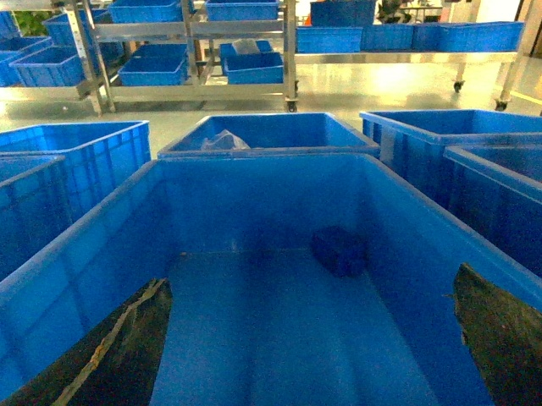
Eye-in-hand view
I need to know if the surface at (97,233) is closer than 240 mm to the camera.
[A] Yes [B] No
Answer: [B]
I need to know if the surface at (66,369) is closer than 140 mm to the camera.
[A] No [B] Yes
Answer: [B]
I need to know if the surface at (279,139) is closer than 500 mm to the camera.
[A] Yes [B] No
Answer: [B]
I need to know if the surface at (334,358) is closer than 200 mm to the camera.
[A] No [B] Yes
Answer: [A]
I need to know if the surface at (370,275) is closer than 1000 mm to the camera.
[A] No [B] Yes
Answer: [B]
